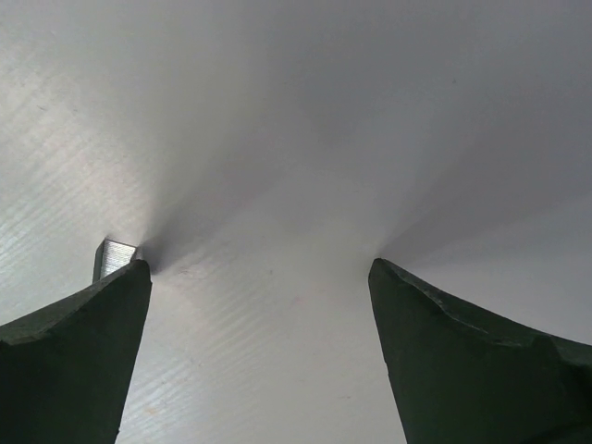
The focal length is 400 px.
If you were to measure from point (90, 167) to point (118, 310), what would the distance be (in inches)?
1.97

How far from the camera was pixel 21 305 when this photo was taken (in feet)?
0.50

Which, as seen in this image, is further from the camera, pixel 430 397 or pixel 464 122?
pixel 464 122

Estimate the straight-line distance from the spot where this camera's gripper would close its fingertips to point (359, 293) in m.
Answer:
0.04

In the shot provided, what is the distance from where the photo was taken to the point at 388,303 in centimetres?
13.0

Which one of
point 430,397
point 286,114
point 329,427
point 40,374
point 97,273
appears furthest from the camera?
point 329,427

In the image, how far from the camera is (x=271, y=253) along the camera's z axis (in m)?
0.15

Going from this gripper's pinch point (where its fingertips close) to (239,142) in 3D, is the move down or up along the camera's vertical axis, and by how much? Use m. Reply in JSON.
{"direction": "up", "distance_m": 0.043}

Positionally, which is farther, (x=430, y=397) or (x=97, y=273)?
(x=97, y=273)

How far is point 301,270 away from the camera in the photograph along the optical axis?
151mm

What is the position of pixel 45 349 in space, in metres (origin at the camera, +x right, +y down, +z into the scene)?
(-0.048, 0.025, 0.072)

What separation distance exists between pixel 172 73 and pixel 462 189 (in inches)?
4.01

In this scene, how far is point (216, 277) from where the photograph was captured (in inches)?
5.94

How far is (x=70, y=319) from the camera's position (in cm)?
8.4

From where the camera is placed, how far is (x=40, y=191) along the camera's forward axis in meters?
0.13

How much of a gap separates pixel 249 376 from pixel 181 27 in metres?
0.14

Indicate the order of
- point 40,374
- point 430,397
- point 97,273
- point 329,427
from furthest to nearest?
point 329,427
point 97,273
point 430,397
point 40,374

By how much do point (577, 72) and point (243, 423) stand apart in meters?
0.19

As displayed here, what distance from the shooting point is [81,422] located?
8.8cm

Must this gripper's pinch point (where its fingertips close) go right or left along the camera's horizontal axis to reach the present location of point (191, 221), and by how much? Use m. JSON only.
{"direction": "left", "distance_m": 0.023}

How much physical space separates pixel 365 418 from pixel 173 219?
0.14 m

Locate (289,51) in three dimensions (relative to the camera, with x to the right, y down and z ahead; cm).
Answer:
(-0.2, -5.0, 11.5)

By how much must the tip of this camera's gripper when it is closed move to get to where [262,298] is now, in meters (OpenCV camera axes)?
(0.001, 0.013, 0.008)

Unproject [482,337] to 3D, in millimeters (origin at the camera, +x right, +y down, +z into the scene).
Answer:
(36, 23, 80)

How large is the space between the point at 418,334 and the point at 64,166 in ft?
0.40

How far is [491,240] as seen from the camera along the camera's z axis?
150mm
